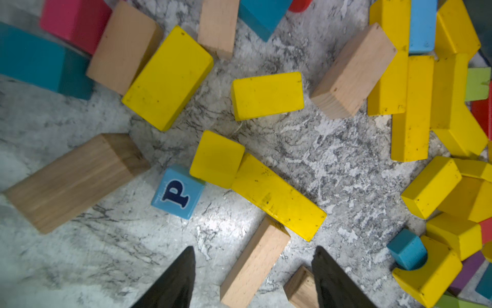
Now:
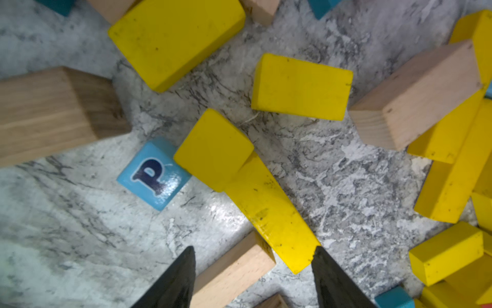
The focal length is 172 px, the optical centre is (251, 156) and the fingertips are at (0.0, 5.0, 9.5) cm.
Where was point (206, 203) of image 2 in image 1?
[221, 205]
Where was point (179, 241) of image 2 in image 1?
[208, 244]
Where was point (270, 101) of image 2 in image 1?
[247, 111]
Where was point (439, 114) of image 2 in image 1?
[373, 80]
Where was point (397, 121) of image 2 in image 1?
[344, 95]
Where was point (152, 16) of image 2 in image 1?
[149, 80]
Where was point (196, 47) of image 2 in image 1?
[184, 91]
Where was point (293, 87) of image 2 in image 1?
[260, 96]
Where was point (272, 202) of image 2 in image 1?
[272, 186]
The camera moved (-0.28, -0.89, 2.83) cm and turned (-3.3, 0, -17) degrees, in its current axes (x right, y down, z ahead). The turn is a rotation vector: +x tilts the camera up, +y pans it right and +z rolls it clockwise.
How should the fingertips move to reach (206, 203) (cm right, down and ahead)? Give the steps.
Match in image 1: (221, 205)
Lens distortion: small
Corrected for the turn = (221, 205) rotated by (3.3, 0, 17) degrees = (210, 184)
Parallax in y = 184 - 203 = -19 px
Pixels from centre = 184 - 156 = 28 px
Depth = (focal length · move down - pixels from centre · move ahead) / parallax = (172 · (-0.89) - 28 · 2.83) / (-19) = (-153.08 - 79.24) / (-19) = -232.32 / (-19) = 12.2 cm
Right of the camera ≈ -3.2 cm
Down from the camera ≈ 3.1 cm
Offset = (right, down, depth) - fingertips = (-3.2, 3.1, 12.2) - (0.0, 5.0, 9.5) = (-3.2, -1.9, 2.7) cm
If I closed now, would that point be between the fingertips? no
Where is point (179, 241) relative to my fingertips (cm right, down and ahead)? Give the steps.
Match in image 1: (208, 244)
Lens distortion: small
Corrected for the turn = (208, 244) rotated by (3.3, 0, 17) degrees = (187, 216)
Parallax in y = 216 - 241 = -25 px
Pixels from centre = 216 - 156 = 60 px
Depth = (focal length · move down - pixels from centre · move ahead) / parallax = (172 · (-0.89) - 60 · 2.83) / (-25) = (-153.08 - 169.8) / (-25) = -322.88 / (-25) = 12.9 cm
Right of the camera ≈ -5.4 cm
Down from the camera ≈ 6.0 cm
Offset = (right, down, depth) - fingertips = (-5.4, 6.0, 12.9) - (0.0, 5.0, 9.5) = (-5.4, 1.0, 3.4) cm
If I closed now, would that point be between the fingertips? no
